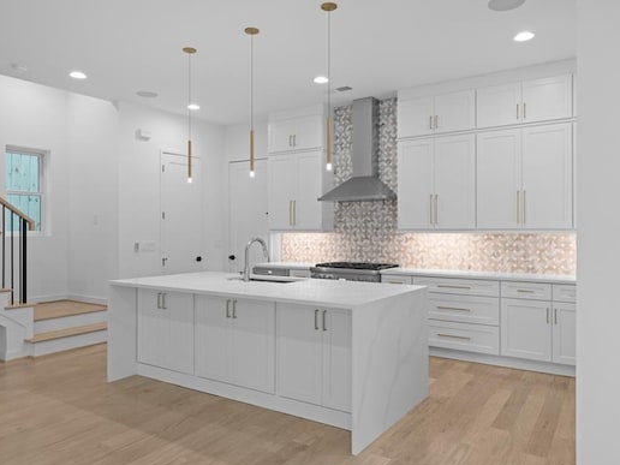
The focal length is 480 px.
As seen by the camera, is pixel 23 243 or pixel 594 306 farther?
pixel 23 243

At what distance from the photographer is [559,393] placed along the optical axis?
3824 millimetres

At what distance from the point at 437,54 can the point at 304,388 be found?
3.05 meters

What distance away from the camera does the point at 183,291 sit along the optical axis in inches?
145

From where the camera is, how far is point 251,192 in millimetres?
7048

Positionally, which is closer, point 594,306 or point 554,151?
point 594,306

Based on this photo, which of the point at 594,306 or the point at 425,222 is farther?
the point at 425,222

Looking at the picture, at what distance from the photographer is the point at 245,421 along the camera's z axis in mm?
3259

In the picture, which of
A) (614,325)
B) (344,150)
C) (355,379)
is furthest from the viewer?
(344,150)

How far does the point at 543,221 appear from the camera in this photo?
14.9 ft

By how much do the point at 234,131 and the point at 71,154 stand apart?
7.56 feet

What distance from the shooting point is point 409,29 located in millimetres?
3690

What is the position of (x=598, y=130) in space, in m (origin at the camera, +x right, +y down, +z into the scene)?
(1.33, -0.47, 2.22)

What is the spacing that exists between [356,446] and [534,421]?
1337 mm

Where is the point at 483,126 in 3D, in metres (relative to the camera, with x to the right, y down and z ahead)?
(1.76, -1.07, 4.85)

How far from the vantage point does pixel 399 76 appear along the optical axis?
4.86 meters

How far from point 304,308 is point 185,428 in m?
1.10

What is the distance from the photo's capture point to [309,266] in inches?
234

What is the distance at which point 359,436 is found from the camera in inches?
111

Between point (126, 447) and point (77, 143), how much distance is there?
4.87 metres

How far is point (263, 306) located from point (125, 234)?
3244 mm

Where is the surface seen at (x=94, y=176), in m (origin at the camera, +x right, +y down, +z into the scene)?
(-2.83, -0.74, 6.24)

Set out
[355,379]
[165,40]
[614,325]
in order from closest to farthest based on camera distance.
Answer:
[614,325], [355,379], [165,40]
